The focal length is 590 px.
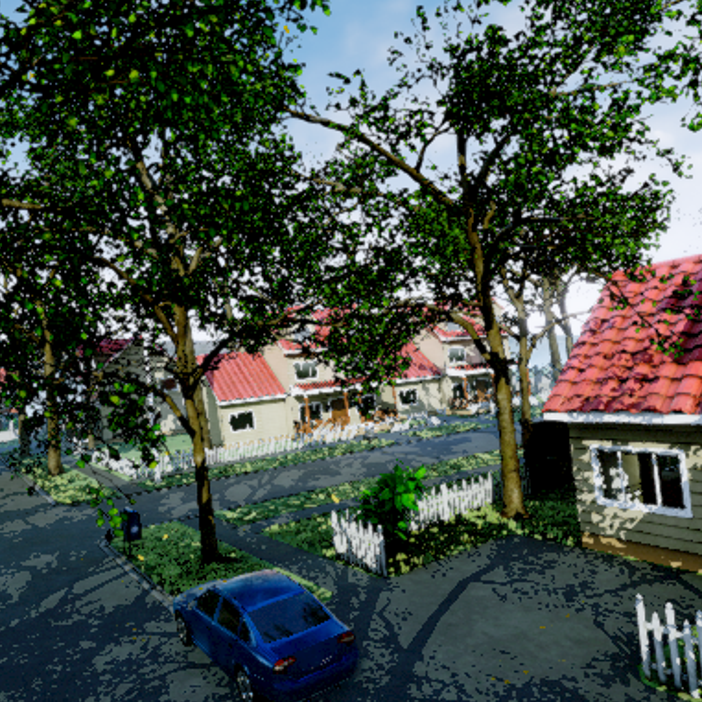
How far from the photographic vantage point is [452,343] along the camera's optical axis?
168ft

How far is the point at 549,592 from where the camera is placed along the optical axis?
40.7 ft

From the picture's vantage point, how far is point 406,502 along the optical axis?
14.3m

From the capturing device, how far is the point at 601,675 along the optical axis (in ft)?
31.0

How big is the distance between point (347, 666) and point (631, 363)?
30.9 ft

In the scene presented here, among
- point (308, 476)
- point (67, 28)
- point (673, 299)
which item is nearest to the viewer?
point (67, 28)

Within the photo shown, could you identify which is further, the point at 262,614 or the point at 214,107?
the point at 262,614

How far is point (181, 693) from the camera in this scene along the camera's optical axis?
9380 millimetres

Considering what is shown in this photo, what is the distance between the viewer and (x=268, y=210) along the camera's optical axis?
13.8 m

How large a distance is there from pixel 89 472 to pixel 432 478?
2149 cm

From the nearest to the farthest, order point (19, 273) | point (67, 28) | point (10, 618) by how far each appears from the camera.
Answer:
point (67, 28), point (10, 618), point (19, 273)

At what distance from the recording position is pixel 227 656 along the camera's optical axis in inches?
370

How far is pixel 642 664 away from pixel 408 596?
14.7 ft

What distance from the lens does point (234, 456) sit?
113 ft

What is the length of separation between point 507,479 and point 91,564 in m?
12.3

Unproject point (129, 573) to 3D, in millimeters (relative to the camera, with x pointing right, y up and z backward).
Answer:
(-6168, -6151, -15489)

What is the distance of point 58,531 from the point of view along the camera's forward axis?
20.6 m

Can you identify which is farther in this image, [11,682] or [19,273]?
[19,273]

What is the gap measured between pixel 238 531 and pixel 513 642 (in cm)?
1060

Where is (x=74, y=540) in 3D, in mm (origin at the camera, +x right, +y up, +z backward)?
(-9645, -6576, -19181)

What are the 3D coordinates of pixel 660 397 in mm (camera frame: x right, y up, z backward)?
(6179, -947, -13153)

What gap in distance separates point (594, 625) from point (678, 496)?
6.71m

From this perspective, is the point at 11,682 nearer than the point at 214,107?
No
